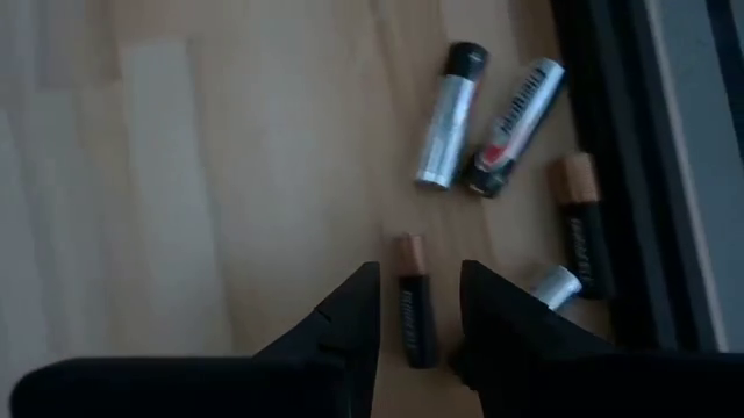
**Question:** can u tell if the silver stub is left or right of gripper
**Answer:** Right

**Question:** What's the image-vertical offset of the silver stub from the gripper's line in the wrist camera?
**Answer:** Down by 1.1 cm

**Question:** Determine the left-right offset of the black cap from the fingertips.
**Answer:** Right by 2.0 cm

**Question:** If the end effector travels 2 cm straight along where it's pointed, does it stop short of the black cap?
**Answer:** Yes

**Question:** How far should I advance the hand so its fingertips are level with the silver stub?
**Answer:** 1.1 cm

